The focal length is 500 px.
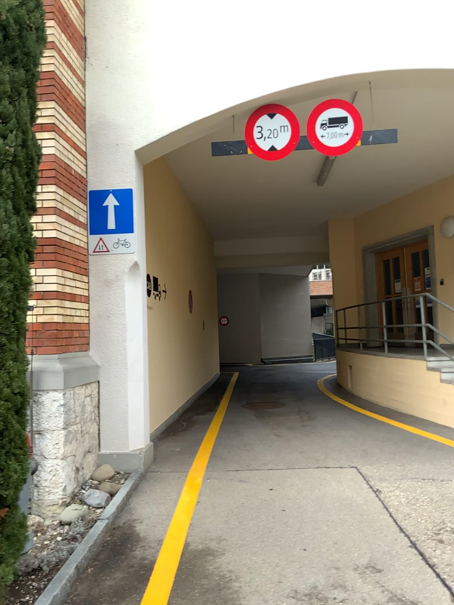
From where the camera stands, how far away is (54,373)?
14.3ft

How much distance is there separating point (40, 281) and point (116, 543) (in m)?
2.28

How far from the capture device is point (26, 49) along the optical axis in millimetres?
2742

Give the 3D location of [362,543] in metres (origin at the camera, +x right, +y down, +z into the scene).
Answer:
(0.92, 1.68, 3.41)

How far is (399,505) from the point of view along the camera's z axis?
13.1 ft

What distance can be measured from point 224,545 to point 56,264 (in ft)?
9.11

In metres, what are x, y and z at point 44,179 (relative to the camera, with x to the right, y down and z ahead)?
(-1.63, -1.05, 4.52)

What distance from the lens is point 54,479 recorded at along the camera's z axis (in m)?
4.32

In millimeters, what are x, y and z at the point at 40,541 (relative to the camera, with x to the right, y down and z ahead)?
(-1289, 1703, 3479)

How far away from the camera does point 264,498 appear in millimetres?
4234

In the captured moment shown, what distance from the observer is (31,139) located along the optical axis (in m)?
2.76

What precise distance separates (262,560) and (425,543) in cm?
112

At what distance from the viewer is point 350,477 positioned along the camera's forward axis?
464 cm

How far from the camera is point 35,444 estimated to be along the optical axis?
13.9ft

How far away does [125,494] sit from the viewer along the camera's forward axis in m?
4.43
